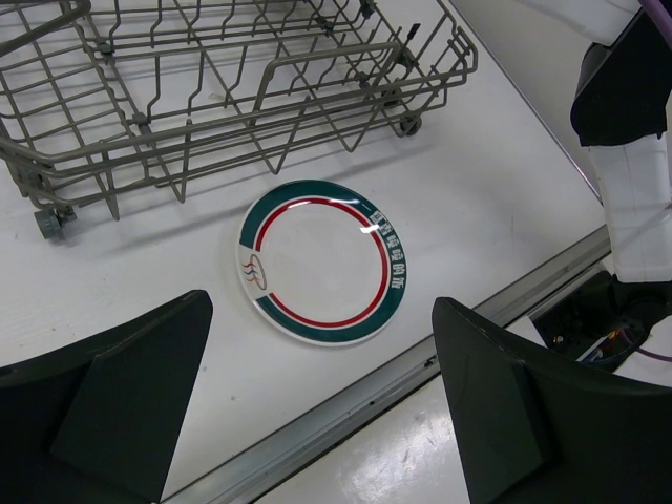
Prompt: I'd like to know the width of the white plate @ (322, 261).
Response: 19.6 cm.

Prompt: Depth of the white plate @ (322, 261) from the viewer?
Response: 47.1 cm.

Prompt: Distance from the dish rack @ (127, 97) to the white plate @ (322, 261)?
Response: 28.5 cm.

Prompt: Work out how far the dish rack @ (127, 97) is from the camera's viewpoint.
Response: 45.6 cm.

